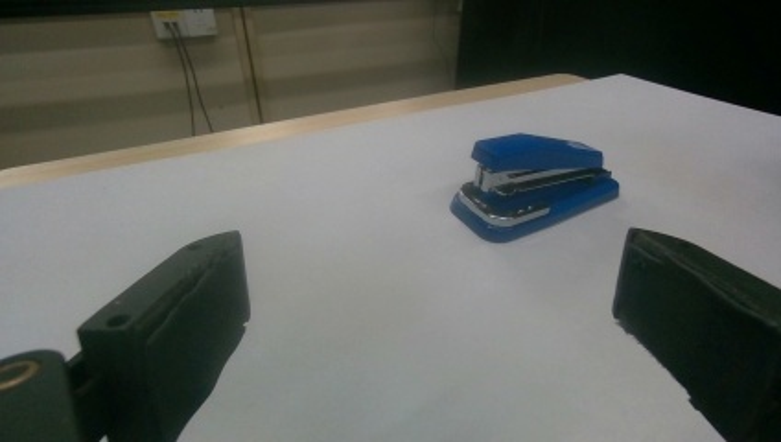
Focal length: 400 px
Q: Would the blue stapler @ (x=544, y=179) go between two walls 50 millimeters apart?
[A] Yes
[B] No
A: [B] No
